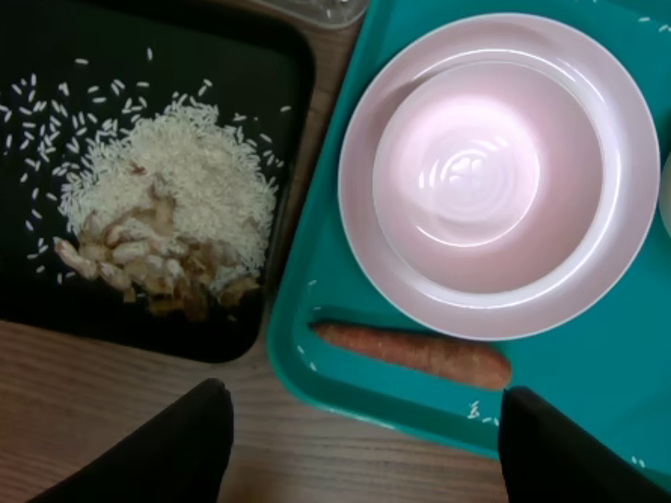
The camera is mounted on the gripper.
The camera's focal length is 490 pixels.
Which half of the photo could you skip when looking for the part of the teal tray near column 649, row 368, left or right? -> left
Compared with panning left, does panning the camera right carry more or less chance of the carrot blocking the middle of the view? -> more
